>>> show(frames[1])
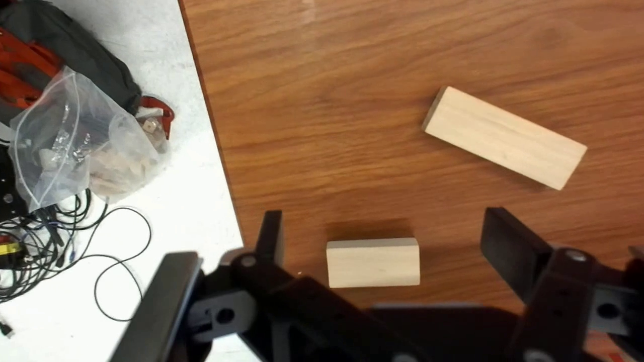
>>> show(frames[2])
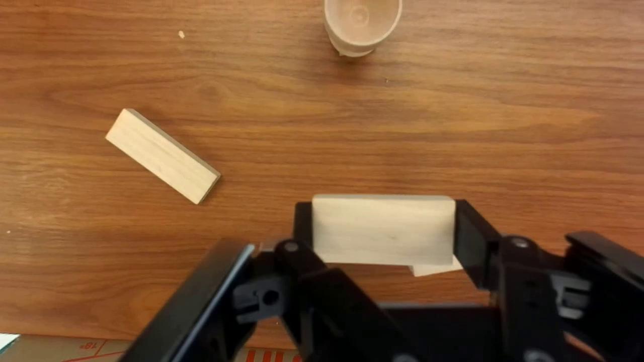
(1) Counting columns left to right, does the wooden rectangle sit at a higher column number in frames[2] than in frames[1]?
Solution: no
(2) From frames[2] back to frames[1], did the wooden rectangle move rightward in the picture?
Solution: yes
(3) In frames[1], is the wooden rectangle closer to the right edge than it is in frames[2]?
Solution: yes
